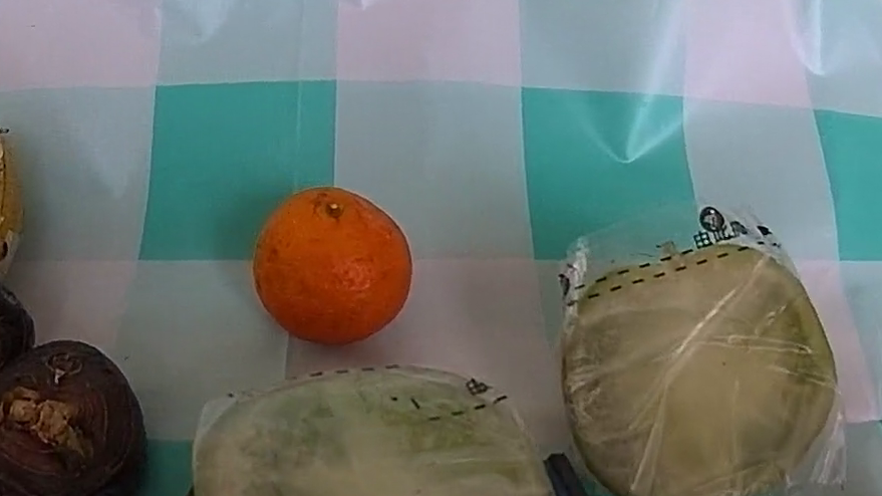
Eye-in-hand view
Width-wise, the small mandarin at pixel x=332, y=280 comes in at thirty-eight millimetres.
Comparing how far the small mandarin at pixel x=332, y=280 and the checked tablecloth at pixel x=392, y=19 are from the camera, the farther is the checked tablecloth.
